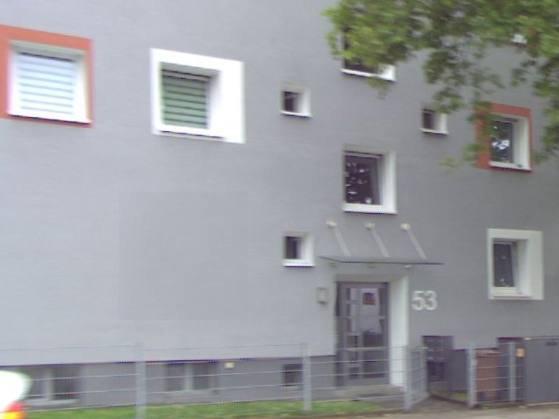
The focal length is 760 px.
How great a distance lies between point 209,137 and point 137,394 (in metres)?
4.64

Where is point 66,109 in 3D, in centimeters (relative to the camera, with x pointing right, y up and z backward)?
(-354, 158, -1424)

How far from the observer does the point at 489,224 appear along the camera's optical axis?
1673 cm

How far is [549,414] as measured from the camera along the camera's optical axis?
11.5m

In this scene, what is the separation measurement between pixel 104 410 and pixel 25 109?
200 inches

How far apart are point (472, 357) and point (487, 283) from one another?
3.28 metres

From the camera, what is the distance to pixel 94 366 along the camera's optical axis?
44.3 ft

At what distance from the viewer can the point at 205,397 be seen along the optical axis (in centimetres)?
1295

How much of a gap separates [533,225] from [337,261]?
5165 millimetres

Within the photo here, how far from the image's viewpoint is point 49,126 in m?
13.7

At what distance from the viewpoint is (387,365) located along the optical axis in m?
15.9

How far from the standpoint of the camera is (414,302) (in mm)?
15819

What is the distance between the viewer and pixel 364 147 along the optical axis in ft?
53.2

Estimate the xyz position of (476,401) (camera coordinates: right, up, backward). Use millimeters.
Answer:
(3527, -3300, -13086)

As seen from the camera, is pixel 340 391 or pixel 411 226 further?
pixel 411 226

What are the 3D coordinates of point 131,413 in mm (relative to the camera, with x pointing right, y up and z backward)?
(-2083, -2815, -11191)

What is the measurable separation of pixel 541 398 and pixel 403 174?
17.6 ft

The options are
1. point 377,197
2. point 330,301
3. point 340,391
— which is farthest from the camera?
point 377,197

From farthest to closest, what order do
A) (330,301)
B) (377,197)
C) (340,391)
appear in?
(377,197) → (330,301) → (340,391)

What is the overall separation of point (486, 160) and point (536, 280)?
2964 millimetres

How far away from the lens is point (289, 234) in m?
15.8

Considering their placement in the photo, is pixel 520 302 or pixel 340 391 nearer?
pixel 340 391

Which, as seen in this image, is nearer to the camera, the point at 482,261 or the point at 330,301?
the point at 330,301
